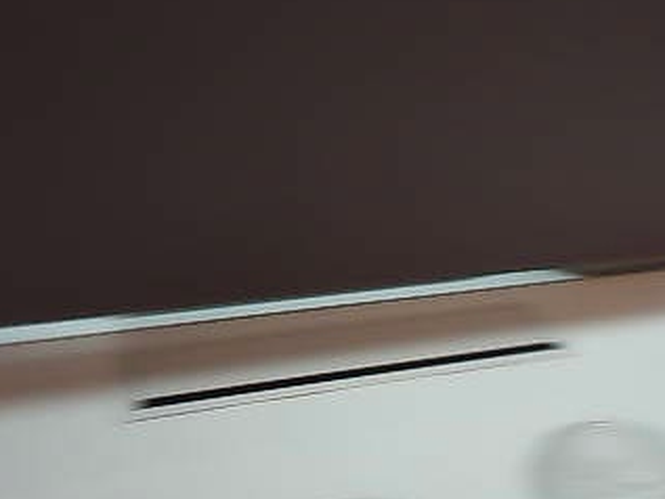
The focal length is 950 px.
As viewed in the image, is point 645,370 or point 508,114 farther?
point 508,114

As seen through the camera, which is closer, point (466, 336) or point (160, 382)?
point (160, 382)

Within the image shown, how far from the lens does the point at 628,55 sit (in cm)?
90.4

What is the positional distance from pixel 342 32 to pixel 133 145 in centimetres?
19.9

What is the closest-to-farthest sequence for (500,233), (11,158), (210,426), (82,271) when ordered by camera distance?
(210,426)
(11,158)
(82,271)
(500,233)

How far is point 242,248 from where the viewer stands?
895 mm

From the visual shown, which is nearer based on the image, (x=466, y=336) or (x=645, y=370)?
(x=645, y=370)

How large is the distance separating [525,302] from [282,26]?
1.193 feet

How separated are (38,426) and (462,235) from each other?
0.428 meters

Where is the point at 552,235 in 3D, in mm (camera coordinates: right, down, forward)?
(231, -15, 981)

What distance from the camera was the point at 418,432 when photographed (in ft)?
2.408

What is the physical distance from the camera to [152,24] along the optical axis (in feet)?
2.571

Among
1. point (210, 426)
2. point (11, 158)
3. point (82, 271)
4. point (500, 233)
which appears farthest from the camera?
point (500, 233)

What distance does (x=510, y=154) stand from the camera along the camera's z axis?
92.0 cm

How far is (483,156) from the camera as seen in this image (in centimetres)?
91.4

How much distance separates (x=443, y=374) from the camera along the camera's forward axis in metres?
0.817

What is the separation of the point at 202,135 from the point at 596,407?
404 mm

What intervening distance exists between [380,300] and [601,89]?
0.302m

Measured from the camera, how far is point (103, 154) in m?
0.822

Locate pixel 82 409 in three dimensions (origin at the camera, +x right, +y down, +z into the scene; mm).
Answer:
(-190, 124, 770)

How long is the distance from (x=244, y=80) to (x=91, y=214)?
0.172 m

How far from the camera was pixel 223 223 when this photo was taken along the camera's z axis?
87.7 centimetres

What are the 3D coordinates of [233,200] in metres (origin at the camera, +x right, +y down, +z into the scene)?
(-0.086, -0.044, 0.869)
